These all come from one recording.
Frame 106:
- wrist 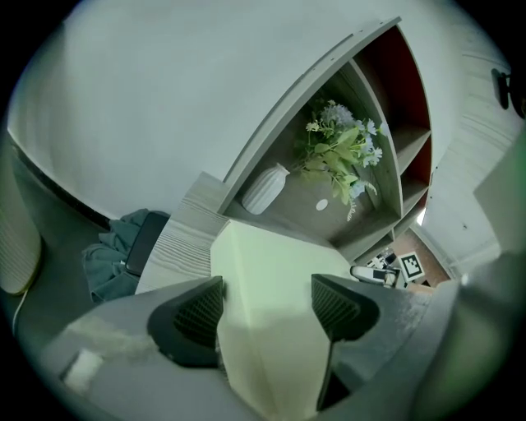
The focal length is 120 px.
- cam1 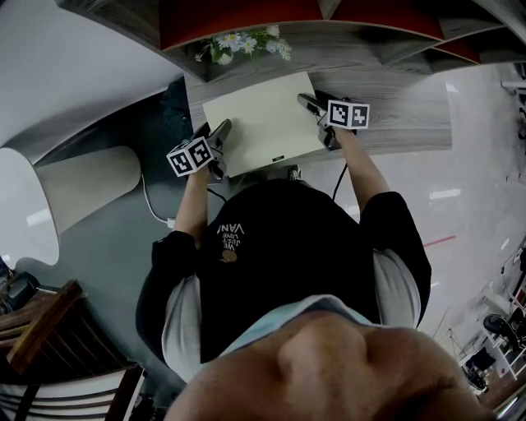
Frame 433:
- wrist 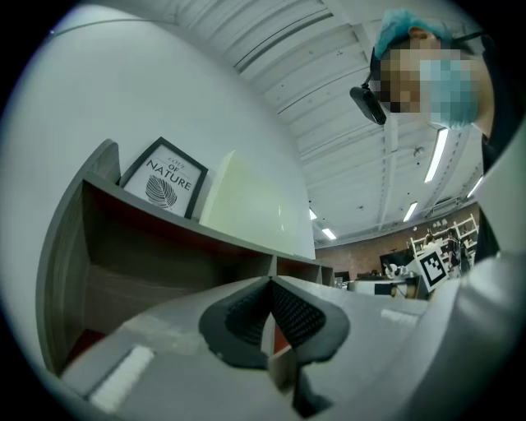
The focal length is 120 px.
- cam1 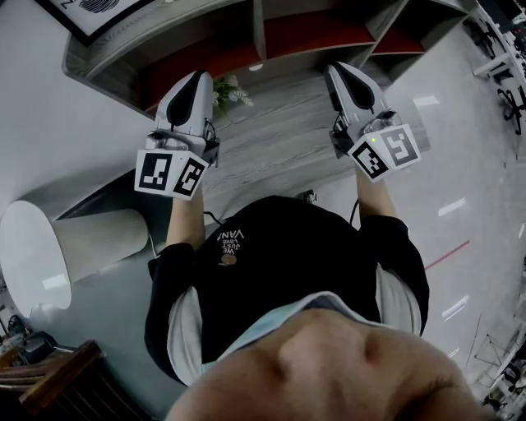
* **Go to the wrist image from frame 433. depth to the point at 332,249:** 4891 millimeters
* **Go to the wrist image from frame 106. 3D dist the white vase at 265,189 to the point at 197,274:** 200 millimeters
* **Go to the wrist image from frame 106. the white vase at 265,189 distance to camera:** 263 millimeters
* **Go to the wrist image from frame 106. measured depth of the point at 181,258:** 123 millimeters
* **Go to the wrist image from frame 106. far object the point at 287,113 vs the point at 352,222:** the point at 352,222
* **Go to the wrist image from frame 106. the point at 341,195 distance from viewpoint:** 229 millimeters
